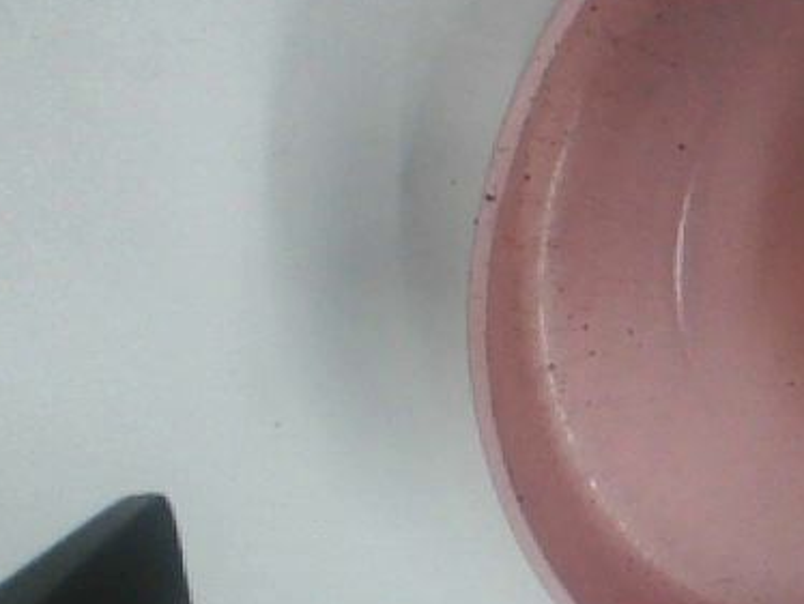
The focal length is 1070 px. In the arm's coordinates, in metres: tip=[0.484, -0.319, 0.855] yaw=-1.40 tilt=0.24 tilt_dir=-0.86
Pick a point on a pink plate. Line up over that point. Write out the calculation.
Pink plate: at (725, 508)
Spot straight below the gripper: (460, 356)
Error right in the picture ~ 0.053 m
Error up in the picture ~ -0.038 m
Picture right, in the arm's axes = (cos(yaw), sin(yaw)) = (cos(-1.40), sin(-1.40)) = (0.170, -0.985)
Picture up, in the arm's axes = (-sin(yaw), cos(yaw)) = (0.985, 0.170)
Move = error right * picture right + error up * picture up = 0.053 * (0.170, -0.985) + (-0.038) * (0.985, 0.170) = (-0.028, -0.059) m
Goal = tip + move = (0.484, -0.319) + (-0.028, -0.059) = (0.456, -0.378) m
Length of the move = sqrt((-0.028)**2 + (-0.059)**2) = 0.065 m
Lined up before the move (within 0.02 m)? 0.065 >= 0.02, so no
